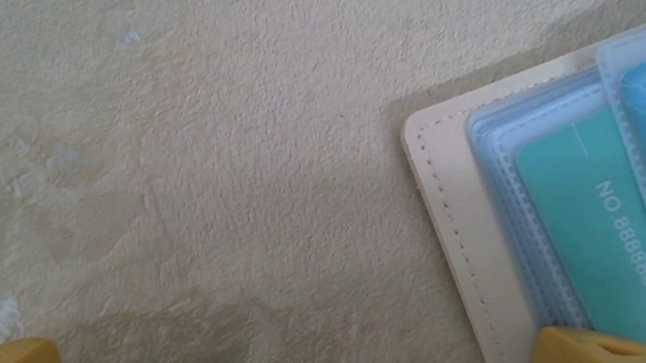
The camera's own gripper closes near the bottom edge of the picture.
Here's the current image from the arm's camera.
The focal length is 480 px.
Before grasping the glossy teal card at (590, 256), what lateral and vertical alignment move is needed? (Unit: cm)
right by 5.5, up by 2.1
How far from the camera would you say the glossy teal card at (590, 256) is? (Unit: cm)
8.7
